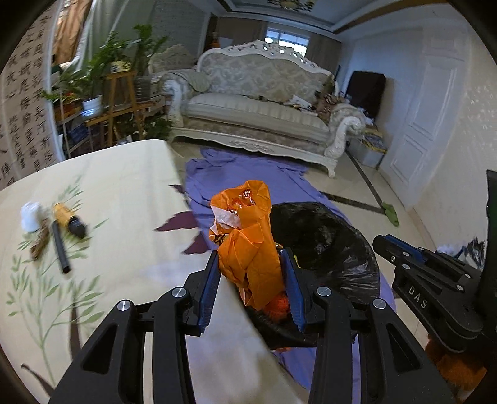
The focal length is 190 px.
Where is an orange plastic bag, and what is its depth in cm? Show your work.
Location: (249, 260)
Edges: (218, 251), (274, 242)
Apparent span = sqrt((274 - 218)^2 + (251 - 242)^2) = 57 px
Real span ≈ 3.4 cm
Depth = focal length * real span / apparent span = 190 * 3.4 / 57 = 11.3 cm
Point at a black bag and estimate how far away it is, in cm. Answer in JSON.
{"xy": [326, 246], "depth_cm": 38.0}
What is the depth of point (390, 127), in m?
1.951
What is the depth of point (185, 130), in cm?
153.2
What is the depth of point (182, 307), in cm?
7.0
